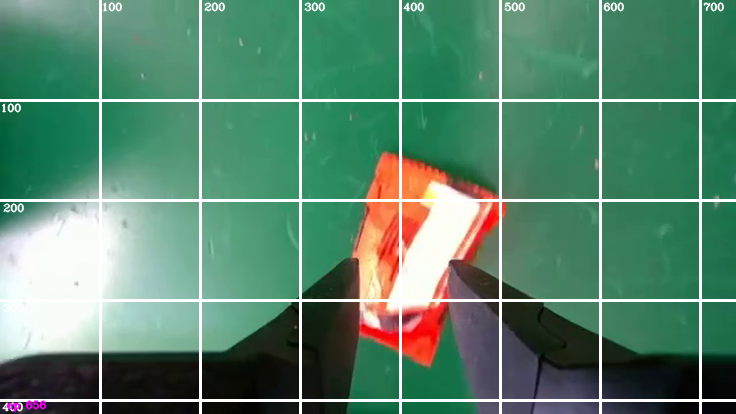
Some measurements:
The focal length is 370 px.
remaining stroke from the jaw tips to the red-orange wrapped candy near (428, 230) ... 4 cm
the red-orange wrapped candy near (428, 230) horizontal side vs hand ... Right
